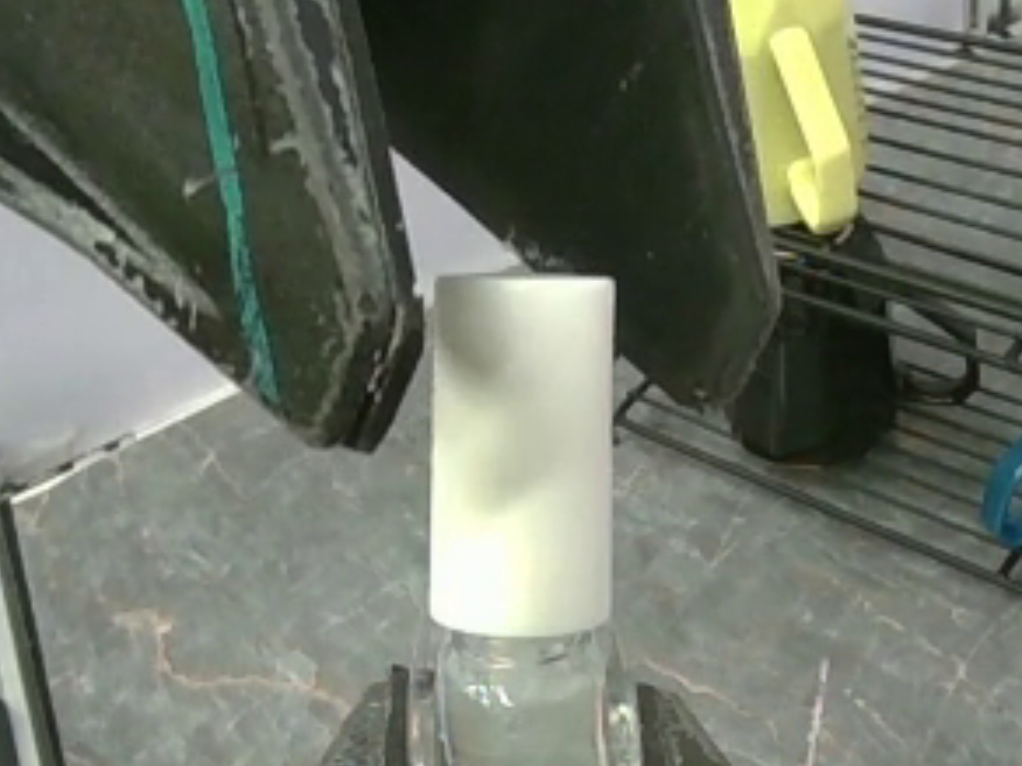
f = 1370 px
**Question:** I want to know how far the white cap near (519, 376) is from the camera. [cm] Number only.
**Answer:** 11.0

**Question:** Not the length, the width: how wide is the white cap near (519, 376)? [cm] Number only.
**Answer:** 1.5

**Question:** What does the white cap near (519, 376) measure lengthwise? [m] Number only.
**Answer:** 0.030

